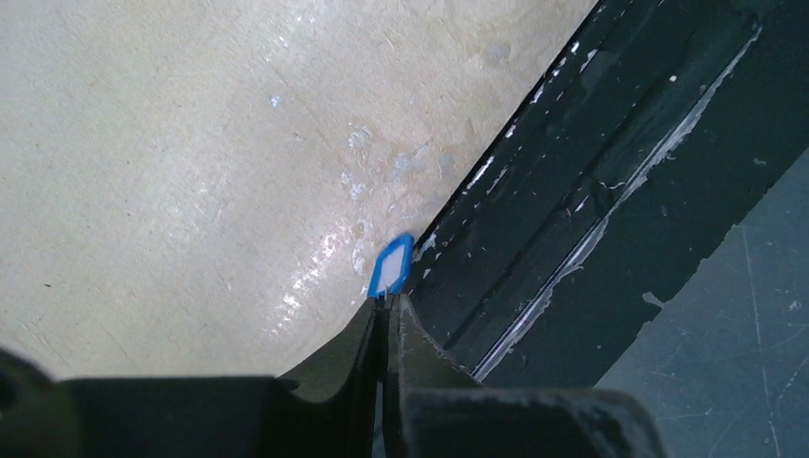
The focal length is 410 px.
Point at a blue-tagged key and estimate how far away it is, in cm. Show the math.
Location: (391, 266)
Edge pixels: (376, 261), (409, 271)
Size in pixels = √((409 - 376)² + (271 - 261)²) = 34 px
Real size ≈ 1.8 cm
Distance = focal length · real size / size in pixels = 410 · 1.8 / 34 = 21.7 cm
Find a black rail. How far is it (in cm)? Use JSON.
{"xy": [591, 182], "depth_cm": 19.4}
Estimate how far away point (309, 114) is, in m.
0.200
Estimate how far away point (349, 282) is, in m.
0.212
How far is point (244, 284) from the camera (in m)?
0.215
